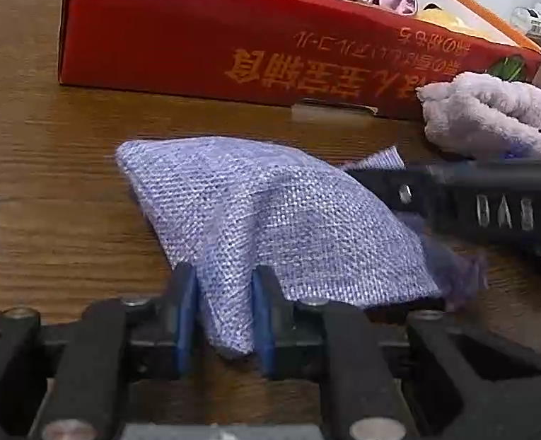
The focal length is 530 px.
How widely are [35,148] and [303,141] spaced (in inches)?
5.21

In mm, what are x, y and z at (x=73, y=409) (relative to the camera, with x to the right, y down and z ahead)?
(-26, 27, 66)

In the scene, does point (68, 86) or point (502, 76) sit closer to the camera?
point (68, 86)

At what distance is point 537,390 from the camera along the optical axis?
0.222 ft

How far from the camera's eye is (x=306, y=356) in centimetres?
10.0

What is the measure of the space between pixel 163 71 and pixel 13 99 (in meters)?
0.074

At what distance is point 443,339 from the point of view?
0.089 metres

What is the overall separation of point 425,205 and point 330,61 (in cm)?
12.8

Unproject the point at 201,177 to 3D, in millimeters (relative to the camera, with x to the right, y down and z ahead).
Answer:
(-22, -13, 167)

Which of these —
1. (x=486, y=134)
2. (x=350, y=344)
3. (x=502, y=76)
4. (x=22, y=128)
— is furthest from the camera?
(x=502, y=76)

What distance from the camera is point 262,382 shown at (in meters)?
0.156

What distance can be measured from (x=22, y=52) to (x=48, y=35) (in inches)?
1.13

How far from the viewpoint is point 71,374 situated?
0.247ft

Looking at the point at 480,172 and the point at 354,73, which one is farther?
the point at 354,73

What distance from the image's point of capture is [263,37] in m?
0.249

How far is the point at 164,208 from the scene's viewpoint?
0.165m

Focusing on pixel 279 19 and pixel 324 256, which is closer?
pixel 324 256

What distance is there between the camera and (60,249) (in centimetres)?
16.6

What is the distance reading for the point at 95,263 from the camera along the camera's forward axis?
16.7 centimetres

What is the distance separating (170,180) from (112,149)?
0.194 feet

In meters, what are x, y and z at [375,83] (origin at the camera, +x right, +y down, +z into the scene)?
(0.062, -0.078, 0.295)

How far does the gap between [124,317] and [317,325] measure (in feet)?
0.125

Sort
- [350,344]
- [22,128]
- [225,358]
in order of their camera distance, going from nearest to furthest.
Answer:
[350,344]
[225,358]
[22,128]
